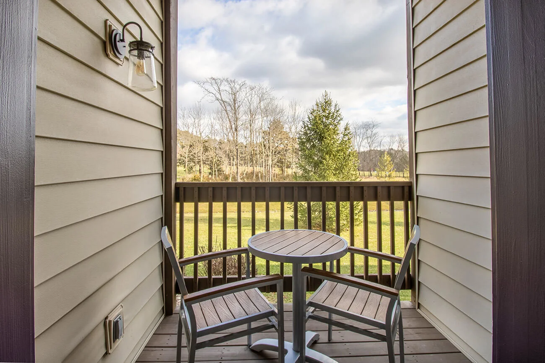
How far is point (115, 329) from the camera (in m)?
1.43
